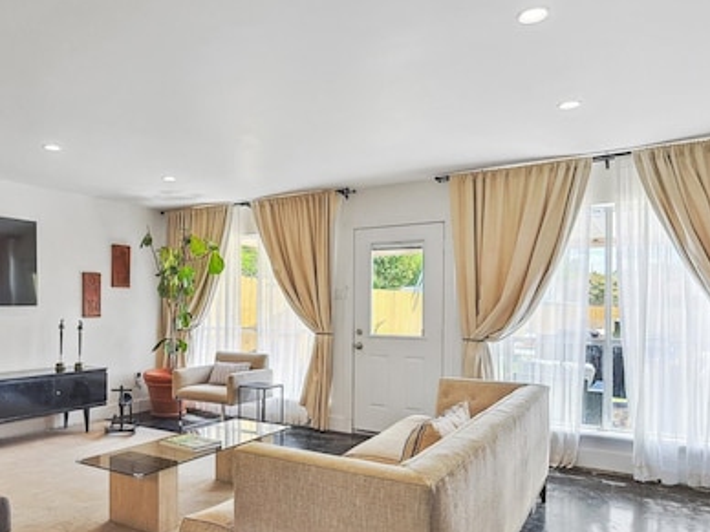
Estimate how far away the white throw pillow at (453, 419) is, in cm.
273.0
